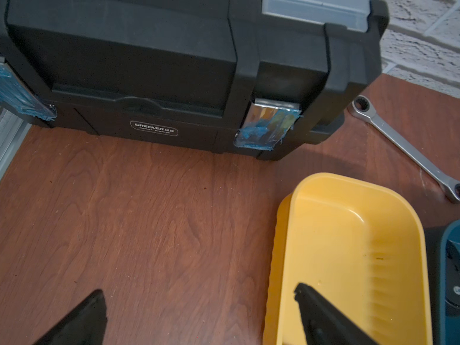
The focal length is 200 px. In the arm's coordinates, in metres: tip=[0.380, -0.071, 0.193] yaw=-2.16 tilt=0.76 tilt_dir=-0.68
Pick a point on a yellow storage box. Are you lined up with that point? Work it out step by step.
Yellow storage box: pixel (349, 241)
Going straight down, the gripper lands at: (194, 258)
Gap right in the picture ~ 0.225 m
Gap up in the picture ~ 0.019 m
Picture right, in the arm's axes = (cos(yaw), sin(yaw)) = (cos(-2.16), sin(-2.16)) = (-0.556, -0.831)
Picture up, in the arm's axes = (-sin(yaw), cos(yaw)) = (0.831, -0.556)
Move = gap right * picture right + gap up * picture up = 0.225 * (-0.556, -0.831) + 0.019 * (0.831, -0.556) = (-0.109, -0.198) m
New position = tip + move = (0.380, -0.071) + (-0.109, -0.198) = (0.271, -0.269) m
Distance to move = sqrt((-0.109)**2 + (-0.198)**2) = 0.226 m
Lined up (within 0.02 m)? 0.226 >= 0.02, so no
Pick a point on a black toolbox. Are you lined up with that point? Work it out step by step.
Black toolbox: pixel (142, 69)
Going straight down, the gripper lands at: (194, 258)
Gap right in the picture ~ -0.050 m
Gap up in the picture ~ 0.150 m
Picture right, in the arm's axes = (cos(yaw), sin(yaw)) = (cos(-2.16), sin(-2.16)) = (-0.556, -0.831)
Picture up, in the arm's axes = (-sin(yaw), cos(yaw)) = (0.831, -0.556)
Move = gap right * picture right + gap up * picture up = -0.050 * (-0.556, -0.831) + 0.150 * (0.831, -0.556) = (0.152, -0.042) m
New position = tip + move = (0.380, -0.071) + (0.152, -0.042) = (0.532, -0.113) m
Distance to move = sqrt(0.152**2 + (-0.042)**2) = 0.158 m
Lined up (within 0.02 m)? 0.158 >= 0.02, so no
